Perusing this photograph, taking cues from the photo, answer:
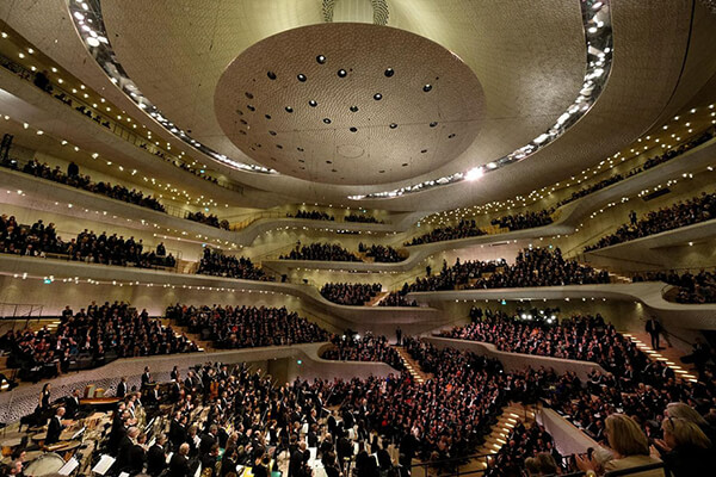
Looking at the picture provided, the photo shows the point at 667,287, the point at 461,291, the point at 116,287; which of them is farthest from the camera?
the point at 461,291

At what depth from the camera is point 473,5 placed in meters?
7.64

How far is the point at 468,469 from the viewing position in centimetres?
862

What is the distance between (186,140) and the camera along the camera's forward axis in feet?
49.8

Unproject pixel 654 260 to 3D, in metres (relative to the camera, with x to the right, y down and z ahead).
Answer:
(13.95, 1.04, 14.73)

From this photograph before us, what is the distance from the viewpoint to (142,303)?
16.8 meters

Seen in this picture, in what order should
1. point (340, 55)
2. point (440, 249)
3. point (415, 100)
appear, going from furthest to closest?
1. point (440, 249)
2. point (415, 100)
3. point (340, 55)

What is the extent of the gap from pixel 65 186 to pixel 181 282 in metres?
6.04

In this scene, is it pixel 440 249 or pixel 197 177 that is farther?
pixel 440 249

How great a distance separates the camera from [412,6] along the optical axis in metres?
9.09

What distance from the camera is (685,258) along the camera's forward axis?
547 inches

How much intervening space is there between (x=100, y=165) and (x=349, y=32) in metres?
16.2

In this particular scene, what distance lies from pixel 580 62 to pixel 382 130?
574 cm

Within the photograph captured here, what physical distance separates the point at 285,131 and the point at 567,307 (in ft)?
59.5

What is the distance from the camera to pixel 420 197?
22.2 meters

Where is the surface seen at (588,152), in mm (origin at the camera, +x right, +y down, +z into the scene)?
(10763, -4033, 14594)

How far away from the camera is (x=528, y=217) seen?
2128cm

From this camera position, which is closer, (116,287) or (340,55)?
(340,55)

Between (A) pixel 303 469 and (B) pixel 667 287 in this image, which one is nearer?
(A) pixel 303 469

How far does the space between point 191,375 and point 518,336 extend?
1453 centimetres

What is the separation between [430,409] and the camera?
10.2 meters

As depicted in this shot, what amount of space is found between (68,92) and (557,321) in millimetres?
26418

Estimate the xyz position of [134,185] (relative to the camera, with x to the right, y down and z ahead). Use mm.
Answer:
(-13143, -3119, 18391)
